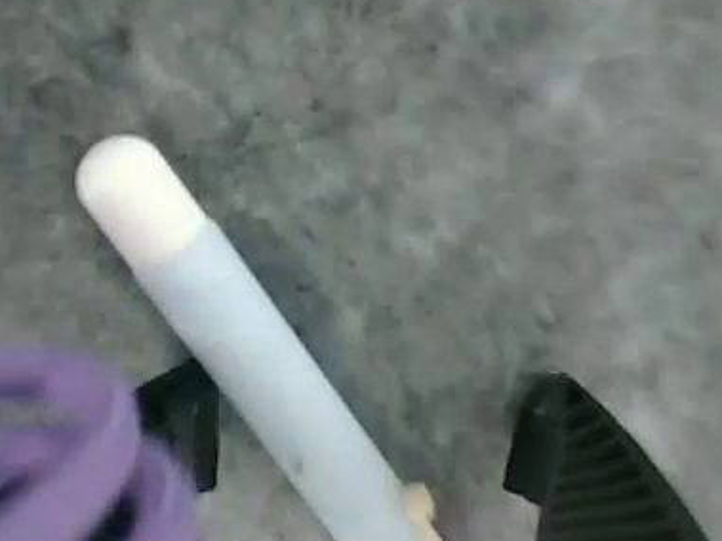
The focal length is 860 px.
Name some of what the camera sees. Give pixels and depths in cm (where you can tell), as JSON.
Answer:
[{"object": "pale blue pen", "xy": [242, 357], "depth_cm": 10.8}, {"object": "purple zipper", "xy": [44, 536]}]

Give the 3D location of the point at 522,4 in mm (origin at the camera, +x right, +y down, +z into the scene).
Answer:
(20, -33, 107)

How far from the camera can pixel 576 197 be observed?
11.6 cm

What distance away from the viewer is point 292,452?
0.371 ft

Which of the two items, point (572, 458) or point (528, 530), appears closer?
point (572, 458)

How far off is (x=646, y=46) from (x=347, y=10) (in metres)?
0.04

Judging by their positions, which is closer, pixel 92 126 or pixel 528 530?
pixel 92 126

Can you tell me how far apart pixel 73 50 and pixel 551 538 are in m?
0.08

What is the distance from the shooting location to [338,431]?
0.11 meters

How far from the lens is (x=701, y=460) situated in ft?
0.43

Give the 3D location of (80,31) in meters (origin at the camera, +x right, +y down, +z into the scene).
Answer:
(-0.034, -0.029, 0.102)

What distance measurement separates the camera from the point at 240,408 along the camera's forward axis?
0.11 metres

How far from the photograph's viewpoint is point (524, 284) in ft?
0.39

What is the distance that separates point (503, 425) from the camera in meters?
0.13

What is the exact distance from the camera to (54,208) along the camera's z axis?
10.8cm

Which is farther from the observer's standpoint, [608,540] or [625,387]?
[625,387]

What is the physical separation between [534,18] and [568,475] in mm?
55

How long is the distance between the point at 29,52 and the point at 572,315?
79 mm
